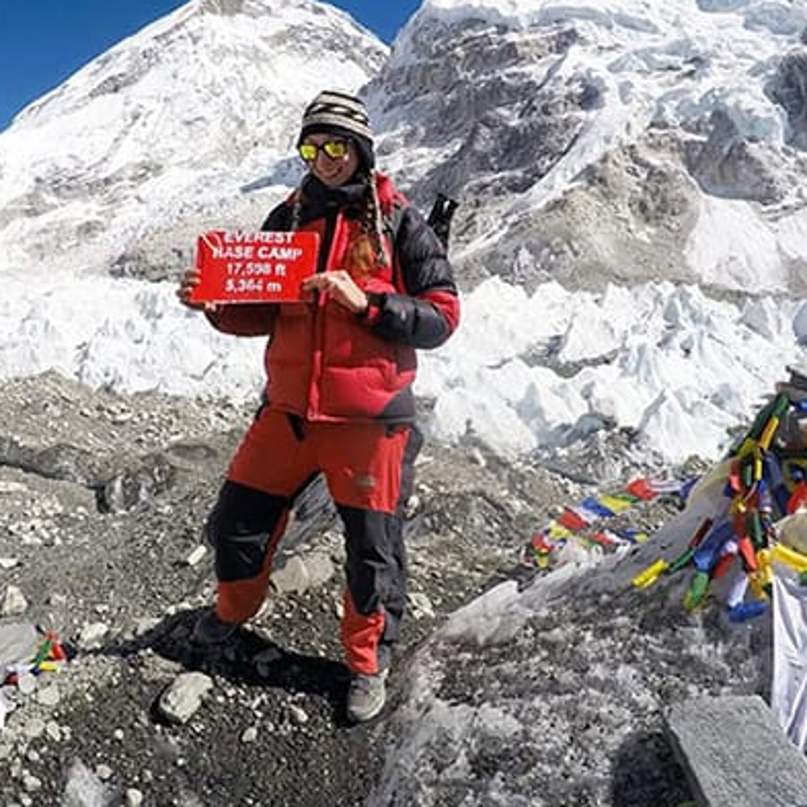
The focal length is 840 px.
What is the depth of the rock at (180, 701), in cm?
333.2
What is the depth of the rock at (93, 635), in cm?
433.2
